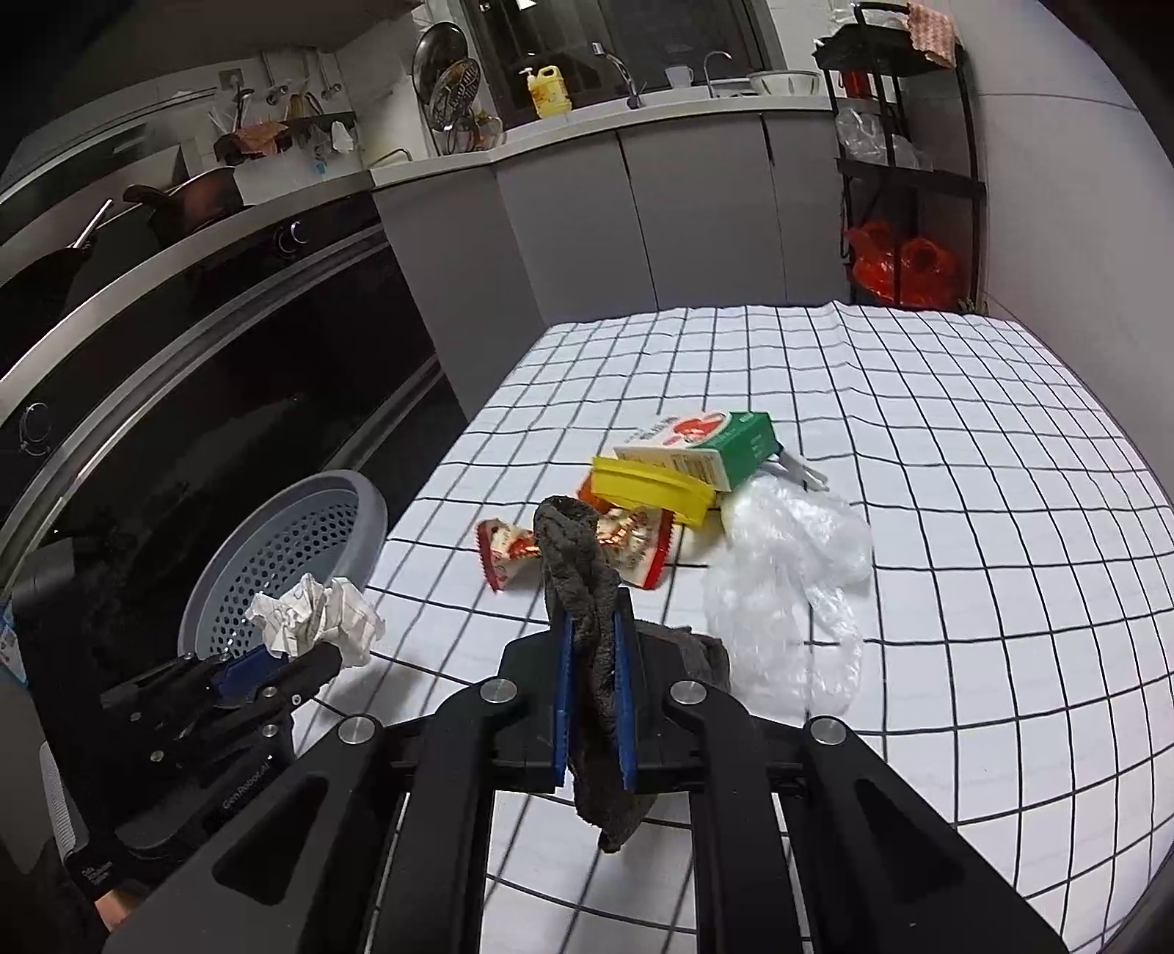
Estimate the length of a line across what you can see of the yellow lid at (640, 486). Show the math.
Physical size: about 6.7 cm
Opposite edges: (592, 473), (709, 506)
Apparent size = sqrt((709 - 592)^2 + (506 - 473)^2) = 122 px
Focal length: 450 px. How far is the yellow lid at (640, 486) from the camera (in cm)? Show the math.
Distance = focal length * physical size / apparent size = 450 * 6.7 / 122 = 24.7 cm
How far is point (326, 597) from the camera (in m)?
0.19
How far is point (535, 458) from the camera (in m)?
0.37
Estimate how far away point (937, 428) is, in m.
0.28
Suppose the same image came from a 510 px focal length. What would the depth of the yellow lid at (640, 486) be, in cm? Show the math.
Distance = focal length * physical size / apparent size = 510 * 6.7 / 122 = 28.0 cm
